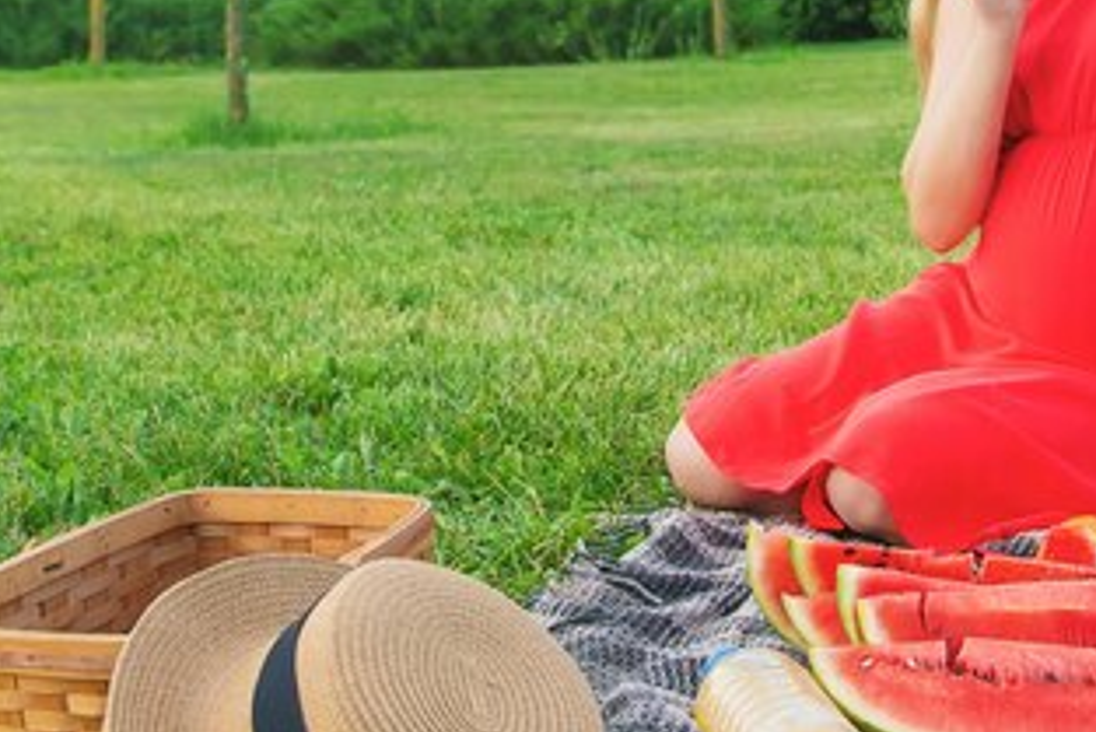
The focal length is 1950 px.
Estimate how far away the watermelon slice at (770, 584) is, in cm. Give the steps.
Edge pixels: (764, 524), (791, 645)
Actual size ≈ 15.8 cm
Apparent size = √((791 - 764)² + (645 - 524)²) = 124 px
Distance = focal length × actual size / apparent size = 1950 × 15.8 / 124 = 248.5 cm
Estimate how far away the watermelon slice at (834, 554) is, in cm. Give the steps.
Edge pixels: (782, 557), (977, 578)
Actual size ≈ 24.7 cm
Apparent size = √((977 - 782)² + (578 - 557)²) = 196 px
Distance = focal length × actual size / apparent size = 1950 × 24.7 / 196 = 245.7 cm
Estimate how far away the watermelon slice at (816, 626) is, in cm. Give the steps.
Edge pixels: (783, 598), (848, 644)
Actual size ≈ 9.6 cm
Apparent size = √((848 - 783)² + (644 - 598)²) = 80 px
Distance = focal length × actual size / apparent size = 1950 × 9.6 / 80 = 234.0 cm
